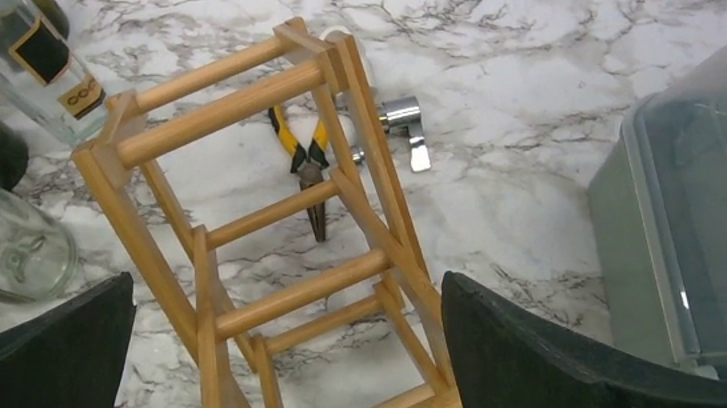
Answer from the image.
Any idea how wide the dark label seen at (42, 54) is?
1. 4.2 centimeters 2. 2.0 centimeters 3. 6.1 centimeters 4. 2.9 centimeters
1
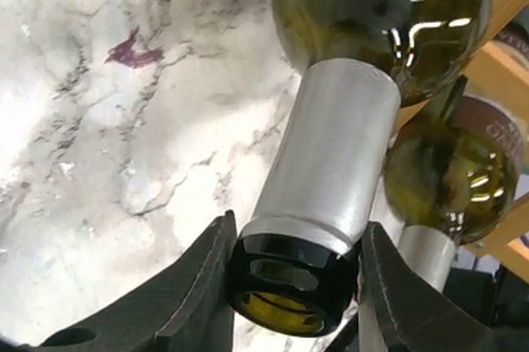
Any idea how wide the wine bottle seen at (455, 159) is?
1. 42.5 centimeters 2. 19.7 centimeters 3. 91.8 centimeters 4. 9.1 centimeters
4
